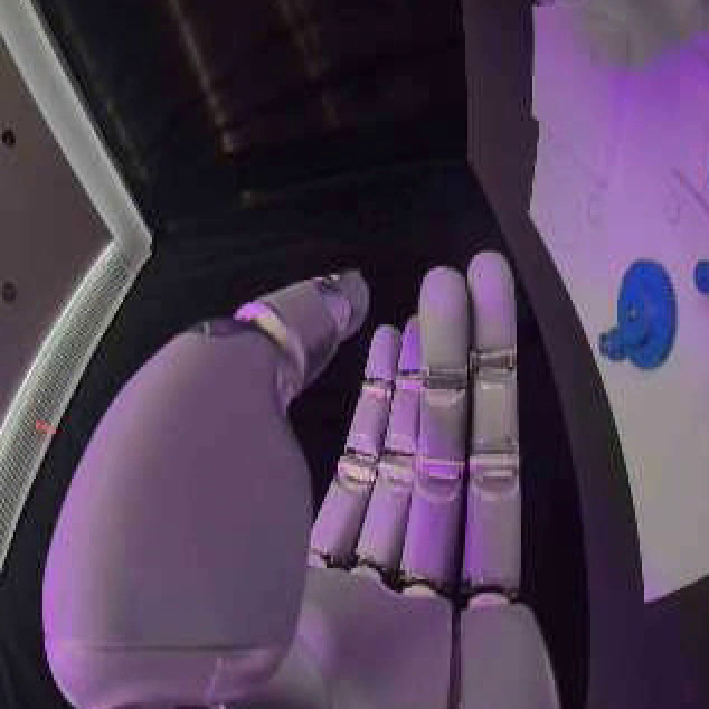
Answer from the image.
| the point at 110,300 distance from viewpoint | 154 cm. |
| viewer distance to the point at 41,238 | 118 cm. |
| the point at 137,249 distance to camera | 174 cm. |
| depth to the point at 119,209 | 159 cm. |
